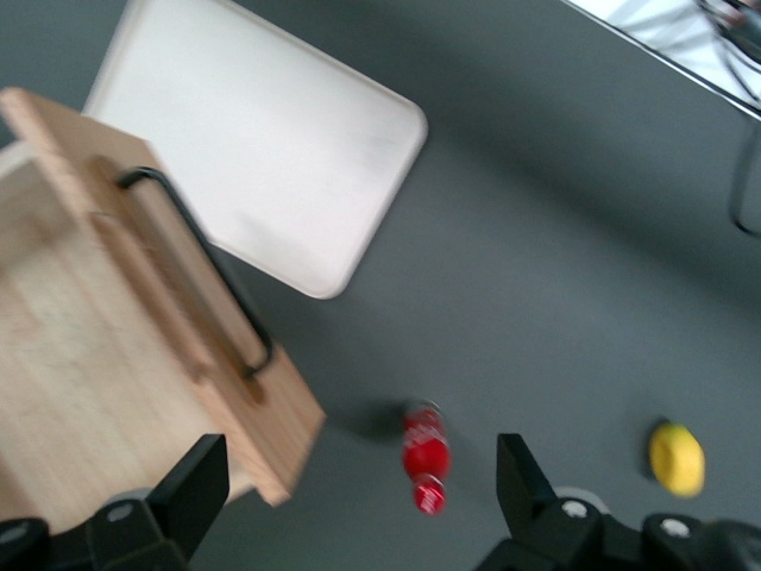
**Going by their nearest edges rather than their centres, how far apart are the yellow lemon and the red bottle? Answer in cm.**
28

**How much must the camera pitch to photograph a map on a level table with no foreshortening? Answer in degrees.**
8

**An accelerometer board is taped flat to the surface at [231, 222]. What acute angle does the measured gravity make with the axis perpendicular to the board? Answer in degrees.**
0

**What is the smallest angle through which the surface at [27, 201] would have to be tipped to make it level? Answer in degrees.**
76

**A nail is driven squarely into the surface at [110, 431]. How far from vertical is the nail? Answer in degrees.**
3

